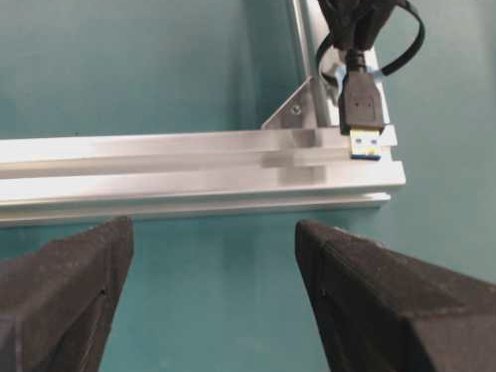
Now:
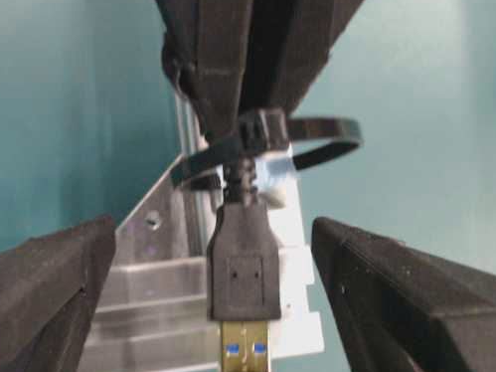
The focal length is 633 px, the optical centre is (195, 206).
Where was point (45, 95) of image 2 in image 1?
[218, 57]
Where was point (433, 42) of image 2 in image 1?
[462, 38]
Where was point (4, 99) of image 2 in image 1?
[193, 58]
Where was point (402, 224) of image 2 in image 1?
[450, 143]
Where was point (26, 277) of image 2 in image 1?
on the gripper
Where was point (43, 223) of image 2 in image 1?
[218, 128]
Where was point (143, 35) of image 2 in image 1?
[277, 27]
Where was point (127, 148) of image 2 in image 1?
[269, 89]
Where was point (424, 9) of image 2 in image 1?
[455, 20]
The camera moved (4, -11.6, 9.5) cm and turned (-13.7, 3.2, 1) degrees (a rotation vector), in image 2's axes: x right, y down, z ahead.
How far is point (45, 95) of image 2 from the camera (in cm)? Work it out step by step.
Match in image 1: (218, 57)
Lens distortion: small
With the camera's turn undone = (218, 57) rotated by (13.7, -3.2, -1) degrees = (179, -116)
Parallax in y = -116 - 95 = -211 px
Pixels from centre = -116 - 206 = -322 px
Depth = (focal length * move down - pixels from centre * move ahead) / parallax = (633 * (-11.6) - (-322) * 9.5) / (-211) = (-7342.8 - (-3059)) / (-211) = -4283.8 / (-211) = 20.3 cm
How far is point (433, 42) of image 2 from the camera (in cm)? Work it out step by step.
Match in image 1: (462, 38)
Lens distortion: small
With the camera's turn undone = (462, 38) rotated by (13.7, -3.2, -1) degrees = (441, -137)
Parallax in y = -137 - 42 = -179 px
Pixels from centre = -137 - 206 = -343 px
Depth = (focal length * move down - pixels from centre * move ahead) / parallax = (633 * (-11.6) - (-343) * 9.5) / (-179) = (-7342.8 - (-3258.5)) / (-179) = -4084.3 / (-179) = 22.8 cm
